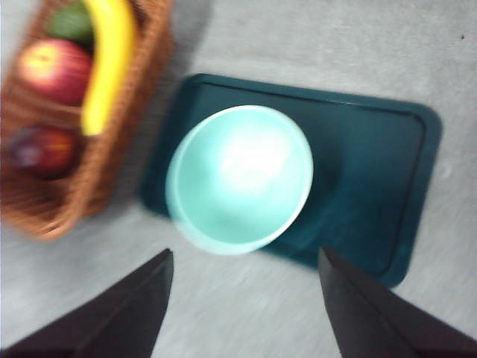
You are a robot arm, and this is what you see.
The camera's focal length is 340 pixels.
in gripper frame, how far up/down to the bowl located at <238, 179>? Move the gripper 4.9 centimeters down.
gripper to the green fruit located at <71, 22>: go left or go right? The green fruit located at <71, 22>? left.
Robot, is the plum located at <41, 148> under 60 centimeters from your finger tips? yes
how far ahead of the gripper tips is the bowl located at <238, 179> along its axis Roughly 20.5 centimeters ahead of the tips.
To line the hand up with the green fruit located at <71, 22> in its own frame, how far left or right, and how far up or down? You'd move 19.5 centimeters left and 9.8 centimeters up.
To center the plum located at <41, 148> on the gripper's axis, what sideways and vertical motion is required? Move 20.9 centimeters left and 2.5 centimeters down.
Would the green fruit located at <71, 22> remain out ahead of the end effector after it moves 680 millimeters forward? no
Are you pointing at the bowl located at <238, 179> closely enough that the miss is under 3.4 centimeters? no
